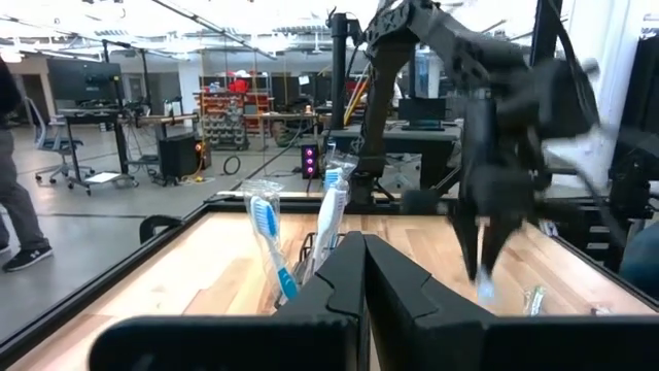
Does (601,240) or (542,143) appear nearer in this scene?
(542,143)

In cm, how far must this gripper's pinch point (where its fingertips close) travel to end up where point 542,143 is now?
28.4

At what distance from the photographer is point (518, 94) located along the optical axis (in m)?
0.324

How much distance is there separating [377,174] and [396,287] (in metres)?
0.704

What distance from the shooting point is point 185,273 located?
530 millimetres

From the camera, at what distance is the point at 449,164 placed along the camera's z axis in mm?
1053

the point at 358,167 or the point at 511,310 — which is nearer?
the point at 511,310

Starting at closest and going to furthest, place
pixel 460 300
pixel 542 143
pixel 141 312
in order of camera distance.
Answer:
pixel 460 300 → pixel 542 143 → pixel 141 312

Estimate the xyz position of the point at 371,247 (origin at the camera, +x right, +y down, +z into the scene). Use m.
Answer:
(0.011, 0.016, 0.093)

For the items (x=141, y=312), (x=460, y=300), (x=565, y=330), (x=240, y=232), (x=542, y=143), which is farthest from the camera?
(x=240, y=232)

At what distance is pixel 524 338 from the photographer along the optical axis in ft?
0.117

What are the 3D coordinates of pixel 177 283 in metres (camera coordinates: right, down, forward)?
(-0.234, 0.144, 0.501)

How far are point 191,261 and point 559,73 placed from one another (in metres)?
0.572

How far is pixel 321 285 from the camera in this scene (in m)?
0.069

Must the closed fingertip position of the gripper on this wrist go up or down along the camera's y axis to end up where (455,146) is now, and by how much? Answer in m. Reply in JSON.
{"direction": "up", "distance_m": 0.149}

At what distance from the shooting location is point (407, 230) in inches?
26.63

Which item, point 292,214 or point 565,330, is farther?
point 292,214

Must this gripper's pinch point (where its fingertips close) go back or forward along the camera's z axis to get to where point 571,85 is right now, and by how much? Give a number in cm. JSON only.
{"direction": "forward", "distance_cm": 19.1}

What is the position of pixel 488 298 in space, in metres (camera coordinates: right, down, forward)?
(0.210, 0.147, 0.445)

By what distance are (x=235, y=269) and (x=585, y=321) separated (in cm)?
55.0

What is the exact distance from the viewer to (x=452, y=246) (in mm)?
596

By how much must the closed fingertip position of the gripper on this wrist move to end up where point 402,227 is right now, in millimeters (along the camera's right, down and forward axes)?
(134, 61, 579)

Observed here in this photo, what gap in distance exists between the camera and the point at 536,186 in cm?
31.6

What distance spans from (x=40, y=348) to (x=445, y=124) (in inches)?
47.78

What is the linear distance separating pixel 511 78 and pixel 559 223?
0.533 ft

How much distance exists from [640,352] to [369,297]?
0.200ft

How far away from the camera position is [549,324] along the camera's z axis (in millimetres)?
35
